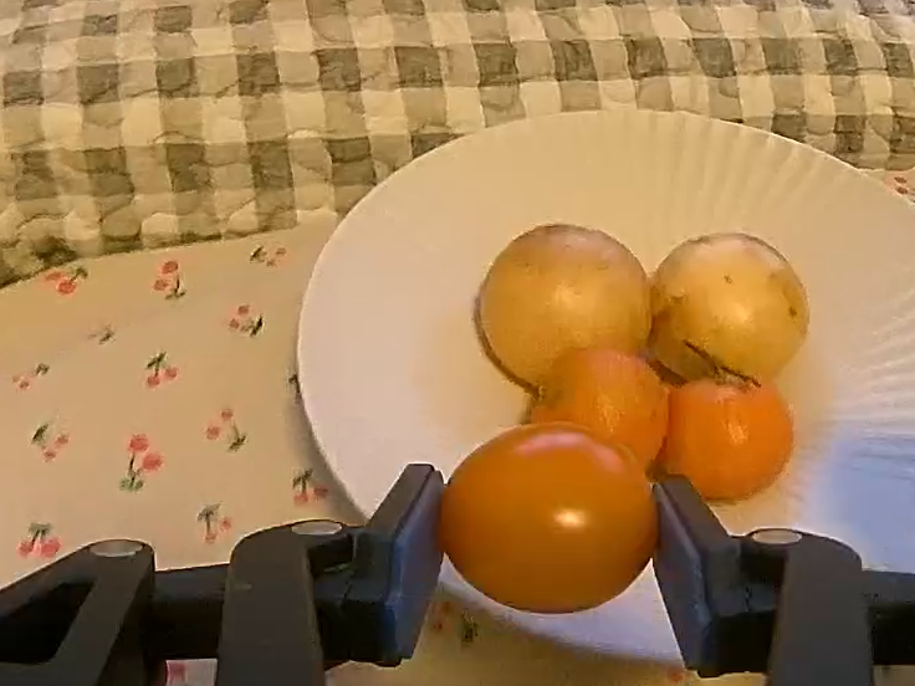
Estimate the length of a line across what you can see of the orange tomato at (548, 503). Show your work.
Physical size ≈ 2.8 cm
Endpoints: (548, 425), (548, 612)
Size in pixels = 612 - 425 = 187 px
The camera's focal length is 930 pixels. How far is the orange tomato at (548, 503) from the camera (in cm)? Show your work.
Depth = focal length * physical size / size in pixels = 930 * 2.8 / 187 = 13.9 cm
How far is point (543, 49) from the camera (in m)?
0.359
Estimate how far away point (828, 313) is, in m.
0.299
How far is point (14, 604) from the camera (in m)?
0.079
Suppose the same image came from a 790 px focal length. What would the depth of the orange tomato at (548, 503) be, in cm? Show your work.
Depth = focal length * physical size / size in pixels = 790 * 2.8 / 187 = 11.8 cm
